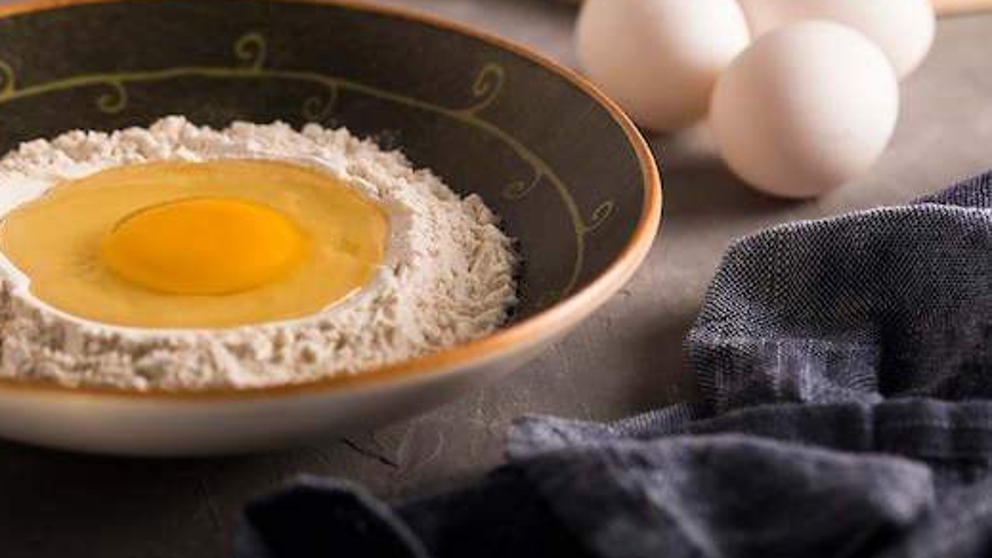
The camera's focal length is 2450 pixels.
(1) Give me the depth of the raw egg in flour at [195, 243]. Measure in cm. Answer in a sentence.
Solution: It's roughly 53.2 centimeters from the lens.
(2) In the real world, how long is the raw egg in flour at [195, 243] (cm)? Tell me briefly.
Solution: Around 8.4 centimeters long.
